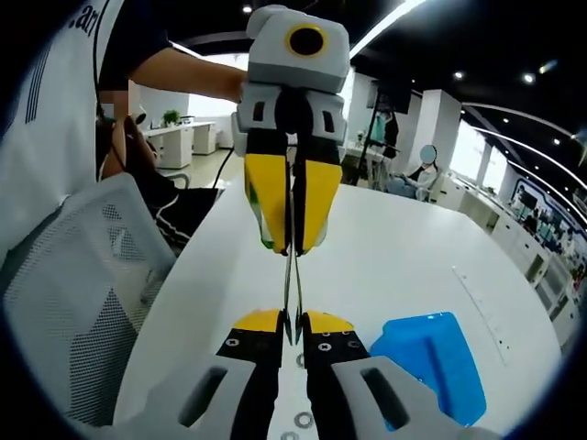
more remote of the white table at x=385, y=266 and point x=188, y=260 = white table at x=385, y=266
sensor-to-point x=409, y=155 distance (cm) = 379.0
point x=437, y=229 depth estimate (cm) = 51.7
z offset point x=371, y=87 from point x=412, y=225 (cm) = 103.1
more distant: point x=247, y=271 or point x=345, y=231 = point x=345, y=231
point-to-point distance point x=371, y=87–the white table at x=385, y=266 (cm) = 202.8
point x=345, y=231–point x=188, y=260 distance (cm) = 31.9
